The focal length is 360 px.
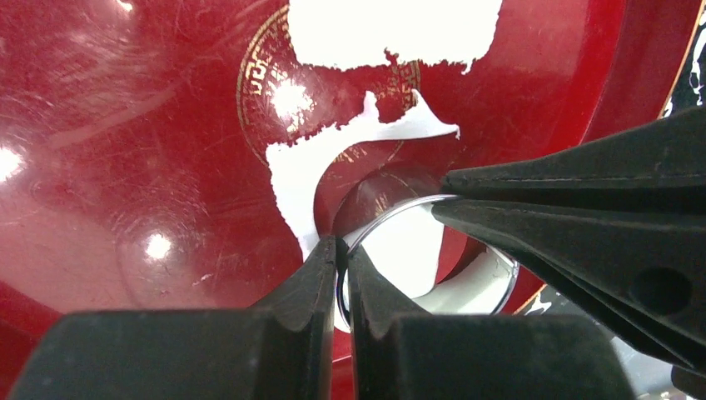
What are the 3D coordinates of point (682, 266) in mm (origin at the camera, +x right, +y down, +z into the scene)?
(57, 11, 60)

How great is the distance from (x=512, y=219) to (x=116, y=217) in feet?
0.417

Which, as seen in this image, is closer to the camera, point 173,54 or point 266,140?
point 173,54

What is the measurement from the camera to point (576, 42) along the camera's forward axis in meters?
0.158

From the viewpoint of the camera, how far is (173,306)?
14.7 cm

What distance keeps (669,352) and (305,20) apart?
0.460 feet

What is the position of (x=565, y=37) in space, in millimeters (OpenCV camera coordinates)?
(95, -72, 154)

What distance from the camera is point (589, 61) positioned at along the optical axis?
0.166 metres

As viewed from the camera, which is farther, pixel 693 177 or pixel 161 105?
pixel 161 105

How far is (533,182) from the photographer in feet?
0.315

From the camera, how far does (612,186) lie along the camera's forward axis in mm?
77

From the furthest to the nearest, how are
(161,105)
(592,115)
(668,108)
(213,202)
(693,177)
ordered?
(668,108), (592,115), (213,202), (161,105), (693,177)

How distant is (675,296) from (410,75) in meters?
0.105

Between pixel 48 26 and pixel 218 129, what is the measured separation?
0.164ft

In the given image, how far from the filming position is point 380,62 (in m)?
0.130

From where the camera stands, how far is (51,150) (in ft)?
0.352

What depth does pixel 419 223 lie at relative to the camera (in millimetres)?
146
